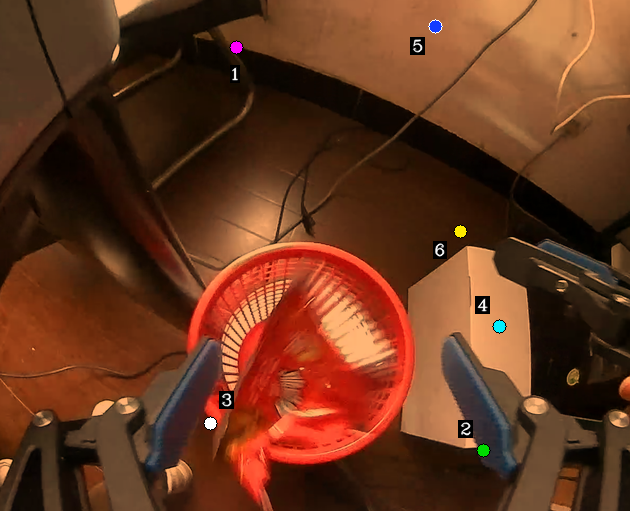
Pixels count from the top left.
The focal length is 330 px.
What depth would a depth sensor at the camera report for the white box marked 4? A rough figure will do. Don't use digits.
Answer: five hundred fifteen millimetres
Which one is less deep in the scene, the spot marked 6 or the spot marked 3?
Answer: the spot marked 3
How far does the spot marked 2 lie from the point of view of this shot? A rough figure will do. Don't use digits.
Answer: seventy-four millimetres
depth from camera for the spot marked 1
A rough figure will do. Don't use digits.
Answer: eight hundred thirty-one millimetres
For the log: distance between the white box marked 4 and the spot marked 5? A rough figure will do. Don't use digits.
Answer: six hundred eighty-three millimetres
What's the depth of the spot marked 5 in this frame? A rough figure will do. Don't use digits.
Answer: five hundred eighty-eight millimetres
